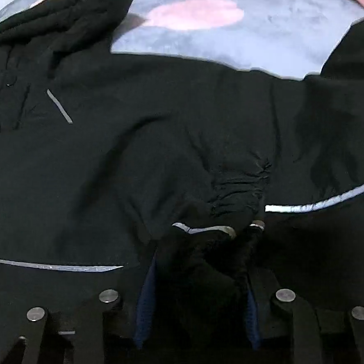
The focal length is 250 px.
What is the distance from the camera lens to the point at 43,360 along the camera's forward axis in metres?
0.050

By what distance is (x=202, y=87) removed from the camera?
0.603 feet

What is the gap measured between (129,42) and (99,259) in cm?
28.0

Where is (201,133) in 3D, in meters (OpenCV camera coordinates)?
(0.013, -0.032, 0.164)

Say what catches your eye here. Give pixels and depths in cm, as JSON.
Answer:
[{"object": "bunched sleeve cuff", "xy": [236, 194], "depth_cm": 14.3}, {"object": "jacket", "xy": [40, 178], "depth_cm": 17.2}]

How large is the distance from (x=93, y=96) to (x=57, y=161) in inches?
2.76

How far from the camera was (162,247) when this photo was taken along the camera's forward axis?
0.115 meters

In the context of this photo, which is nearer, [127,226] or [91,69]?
[127,226]

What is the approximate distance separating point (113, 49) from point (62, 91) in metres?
0.115

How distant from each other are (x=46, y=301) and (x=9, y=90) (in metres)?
0.253

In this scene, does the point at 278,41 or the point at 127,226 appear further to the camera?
the point at 278,41

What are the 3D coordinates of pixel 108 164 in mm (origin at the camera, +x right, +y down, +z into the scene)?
(-52, -12, 170)

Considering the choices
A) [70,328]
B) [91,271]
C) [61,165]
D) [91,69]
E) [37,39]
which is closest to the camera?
[70,328]

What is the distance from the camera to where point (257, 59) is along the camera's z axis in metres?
0.238

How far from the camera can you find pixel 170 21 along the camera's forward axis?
31.4 centimetres

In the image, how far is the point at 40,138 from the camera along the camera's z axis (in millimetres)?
196

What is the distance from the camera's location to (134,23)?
0.333m

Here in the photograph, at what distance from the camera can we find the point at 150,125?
0.177 m
